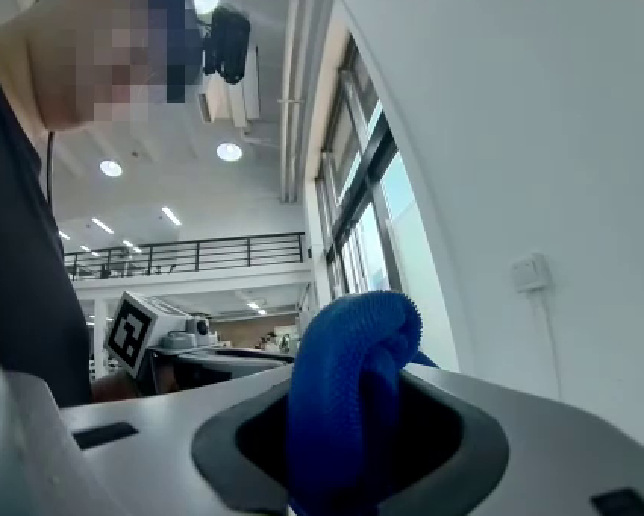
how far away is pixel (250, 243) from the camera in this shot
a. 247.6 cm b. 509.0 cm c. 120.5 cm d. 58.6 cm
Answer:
b
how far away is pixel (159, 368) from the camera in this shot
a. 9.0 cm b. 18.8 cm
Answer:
b
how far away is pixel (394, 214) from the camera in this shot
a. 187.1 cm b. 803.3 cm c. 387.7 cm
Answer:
a
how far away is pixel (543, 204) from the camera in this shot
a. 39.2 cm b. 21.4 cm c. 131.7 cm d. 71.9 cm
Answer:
a
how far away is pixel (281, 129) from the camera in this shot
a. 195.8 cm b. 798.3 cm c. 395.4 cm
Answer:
c
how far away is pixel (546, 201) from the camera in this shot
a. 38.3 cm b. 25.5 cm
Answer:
a
